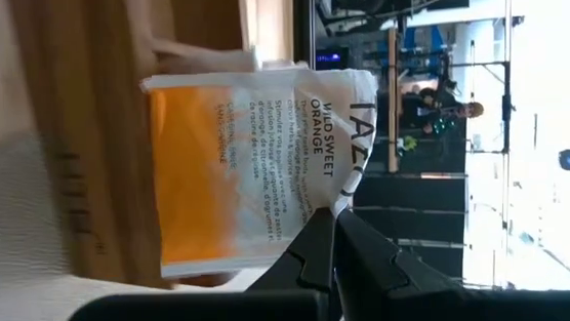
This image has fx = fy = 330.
[request] Check whether the distance from the camera to the orange-white tea sachet near (x=239, y=174) exceeds 0.2 metres.
[reply] No
[request] How far does the camera sit from the point at (x=398, y=312)?
[reply] 0.05 metres
[request] depth from camera for the point at (x=564, y=193)
[reply] 2.94 metres
[request] camera distance: the point at (x=460, y=160) less than the point at (x=208, y=131)?
[reply] No
[request] How far does the camera sit from the point at (x=134, y=142)?
[reply] 0.12 metres
[request] distance from camera to the point at (x=400, y=111)?
[reply] 2.90 metres
[request] How far back from the lens is the point at (x=547, y=118)?
[reply] 2.96 metres
